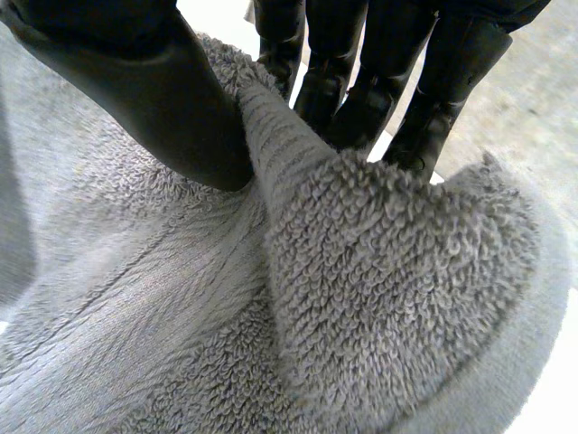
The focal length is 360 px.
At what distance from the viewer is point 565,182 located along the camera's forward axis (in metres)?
0.531

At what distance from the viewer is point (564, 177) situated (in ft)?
1.743

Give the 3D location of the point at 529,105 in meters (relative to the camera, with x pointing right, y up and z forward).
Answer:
(0.377, 0.168, 0.545)

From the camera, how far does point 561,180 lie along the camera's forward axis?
53.4 centimetres

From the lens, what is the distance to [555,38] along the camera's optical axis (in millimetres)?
510

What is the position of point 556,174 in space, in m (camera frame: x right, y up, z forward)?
(0.413, 0.060, 0.537)

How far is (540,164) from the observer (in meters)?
0.549

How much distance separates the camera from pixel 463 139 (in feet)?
2.045

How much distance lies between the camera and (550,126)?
532mm

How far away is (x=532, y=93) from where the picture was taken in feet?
1.774

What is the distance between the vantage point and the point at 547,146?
1.768 ft
